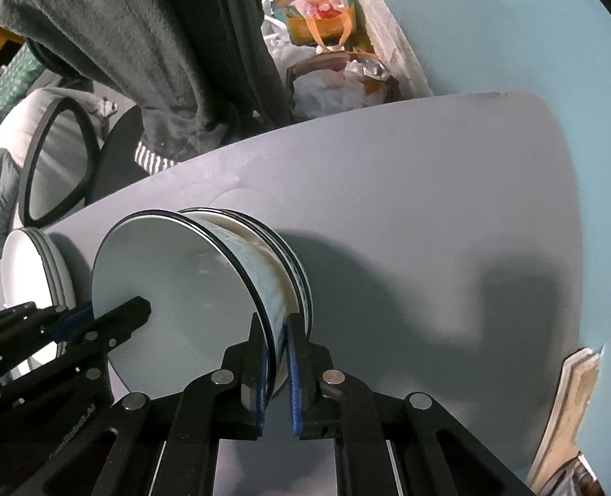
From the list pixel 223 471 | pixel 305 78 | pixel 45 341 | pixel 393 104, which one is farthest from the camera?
pixel 305 78

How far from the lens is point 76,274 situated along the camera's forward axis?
0.242 metres

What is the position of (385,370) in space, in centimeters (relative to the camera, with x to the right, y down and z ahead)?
(6.2, 9.1, 19.5)

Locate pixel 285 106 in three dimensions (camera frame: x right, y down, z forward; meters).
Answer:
(-0.014, -0.116, 0.215)

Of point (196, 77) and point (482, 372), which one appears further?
point (196, 77)

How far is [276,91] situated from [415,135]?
10.5 centimetres

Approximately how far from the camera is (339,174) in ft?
0.618

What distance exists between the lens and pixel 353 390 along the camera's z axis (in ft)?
0.238

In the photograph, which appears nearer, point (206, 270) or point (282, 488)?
point (206, 270)

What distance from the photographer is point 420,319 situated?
18.8 centimetres

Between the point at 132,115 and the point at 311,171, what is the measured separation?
1.563ft

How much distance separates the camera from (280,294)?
0.123 metres

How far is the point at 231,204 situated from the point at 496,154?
202 mm

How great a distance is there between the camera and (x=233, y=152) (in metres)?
0.200

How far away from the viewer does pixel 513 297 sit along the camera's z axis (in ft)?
0.570

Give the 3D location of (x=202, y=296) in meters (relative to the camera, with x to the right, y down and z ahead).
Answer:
(-0.057, 0.027, 0.152)

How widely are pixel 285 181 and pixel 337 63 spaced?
52.0 cm

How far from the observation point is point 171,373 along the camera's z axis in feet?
0.471

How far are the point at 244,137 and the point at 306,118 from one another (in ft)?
0.766

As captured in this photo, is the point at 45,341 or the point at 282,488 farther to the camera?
the point at 282,488

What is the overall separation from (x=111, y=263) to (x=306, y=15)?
0.733 meters

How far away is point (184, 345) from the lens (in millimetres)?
151

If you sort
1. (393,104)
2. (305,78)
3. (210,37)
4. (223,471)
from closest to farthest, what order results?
(393,104) < (210,37) < (223,471) < (305,78)
